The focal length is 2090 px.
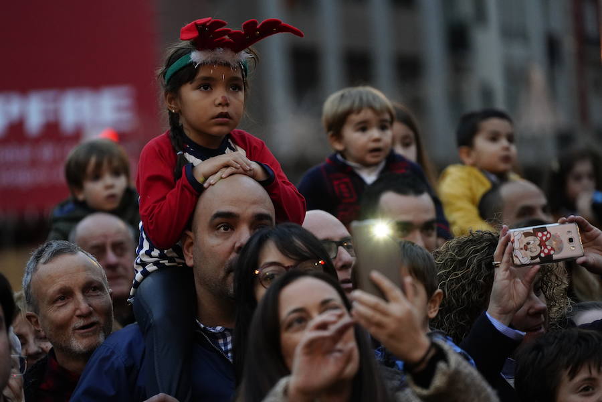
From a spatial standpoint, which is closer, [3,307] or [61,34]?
[3,307]

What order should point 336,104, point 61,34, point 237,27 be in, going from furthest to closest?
point 237,27 → point 61,34 → point 336,104

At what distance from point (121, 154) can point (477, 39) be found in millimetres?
34780

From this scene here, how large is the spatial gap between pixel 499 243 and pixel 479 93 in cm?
4184

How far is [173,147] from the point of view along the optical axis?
9.10 m

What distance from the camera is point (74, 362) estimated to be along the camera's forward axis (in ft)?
31.0

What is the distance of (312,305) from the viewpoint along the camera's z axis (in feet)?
21.9

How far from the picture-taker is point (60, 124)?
3350 centimetres

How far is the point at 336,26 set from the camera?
5169cm

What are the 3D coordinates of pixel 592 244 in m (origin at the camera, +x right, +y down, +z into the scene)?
(1.31, 0.19, 9.37)

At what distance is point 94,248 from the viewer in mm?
12414

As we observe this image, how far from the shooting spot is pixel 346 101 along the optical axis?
1289 cm

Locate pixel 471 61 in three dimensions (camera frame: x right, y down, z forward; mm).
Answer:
(4161, -3392, 51094)

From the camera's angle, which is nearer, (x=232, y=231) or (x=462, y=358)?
(x=462, y=358)

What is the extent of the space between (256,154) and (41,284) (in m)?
1.18

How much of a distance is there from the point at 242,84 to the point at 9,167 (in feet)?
81.5

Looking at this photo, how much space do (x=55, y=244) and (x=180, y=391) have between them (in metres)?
2.07

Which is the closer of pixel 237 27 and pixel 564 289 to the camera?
pixel 564 289

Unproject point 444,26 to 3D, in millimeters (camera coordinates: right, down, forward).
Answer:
(3702, -4496, 53937)

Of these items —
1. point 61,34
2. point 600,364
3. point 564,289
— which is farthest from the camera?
point 61,34

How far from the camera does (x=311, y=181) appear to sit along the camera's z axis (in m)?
12.5

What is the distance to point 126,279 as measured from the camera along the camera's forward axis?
12500mm

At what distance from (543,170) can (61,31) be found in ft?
26.5
